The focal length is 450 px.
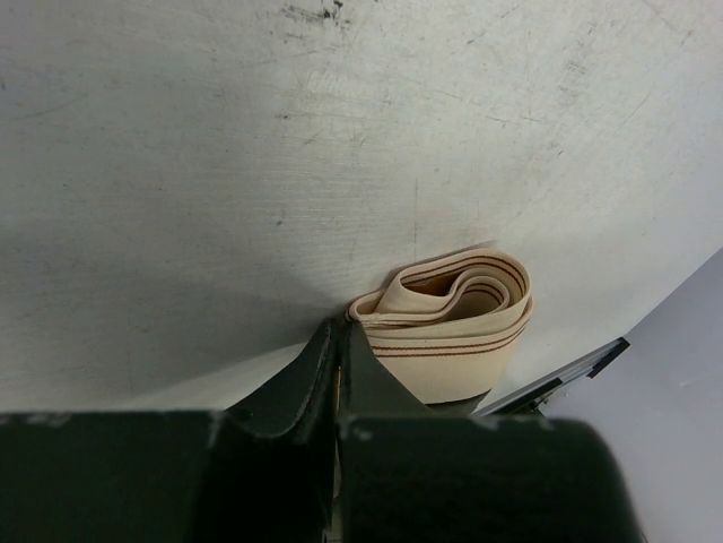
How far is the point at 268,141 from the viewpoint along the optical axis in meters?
0.086

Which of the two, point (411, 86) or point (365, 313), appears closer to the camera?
point (411, 86)

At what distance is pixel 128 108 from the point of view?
6.8cm

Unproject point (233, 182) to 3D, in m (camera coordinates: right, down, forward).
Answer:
(-0.025, -0.019, 0.089)

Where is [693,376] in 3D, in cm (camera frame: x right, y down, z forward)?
(52.0, 15.5, 68.3)

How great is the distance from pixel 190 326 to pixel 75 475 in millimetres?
85

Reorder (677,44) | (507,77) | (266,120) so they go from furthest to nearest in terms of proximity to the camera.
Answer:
(677,44) → (507,77) → (266,120)

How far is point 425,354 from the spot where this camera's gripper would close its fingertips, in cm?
3.0

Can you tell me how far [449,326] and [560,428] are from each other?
121 millimetres

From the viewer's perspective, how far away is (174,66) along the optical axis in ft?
0.221

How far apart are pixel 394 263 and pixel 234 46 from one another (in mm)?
88

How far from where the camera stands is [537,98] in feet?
0.407

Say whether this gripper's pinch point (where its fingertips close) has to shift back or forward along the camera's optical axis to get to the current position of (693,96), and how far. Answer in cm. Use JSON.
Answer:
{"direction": "forward", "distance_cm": 3.4}

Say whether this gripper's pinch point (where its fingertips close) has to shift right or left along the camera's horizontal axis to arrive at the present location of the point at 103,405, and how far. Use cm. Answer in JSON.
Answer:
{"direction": "left", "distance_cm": 6.2}

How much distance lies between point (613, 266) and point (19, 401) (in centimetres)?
34.5

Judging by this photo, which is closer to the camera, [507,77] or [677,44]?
[507,77]

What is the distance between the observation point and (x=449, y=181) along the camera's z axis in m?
0.129

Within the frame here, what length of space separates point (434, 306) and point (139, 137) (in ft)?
0.355

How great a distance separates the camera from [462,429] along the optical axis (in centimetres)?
3.3

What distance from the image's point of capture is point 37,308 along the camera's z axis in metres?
0.084

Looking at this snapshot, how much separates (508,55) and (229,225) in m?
0.077

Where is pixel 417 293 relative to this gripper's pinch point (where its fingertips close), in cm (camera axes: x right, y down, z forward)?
(2.5, -1.1, 0.0)

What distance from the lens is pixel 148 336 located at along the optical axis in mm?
106

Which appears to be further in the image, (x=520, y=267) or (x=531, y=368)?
(x=531, y=368)

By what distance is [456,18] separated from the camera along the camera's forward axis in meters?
0.090

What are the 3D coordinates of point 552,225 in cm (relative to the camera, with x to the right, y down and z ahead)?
(8.7, -2.3, 19.9)

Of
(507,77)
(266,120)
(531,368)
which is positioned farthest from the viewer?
(531,368)
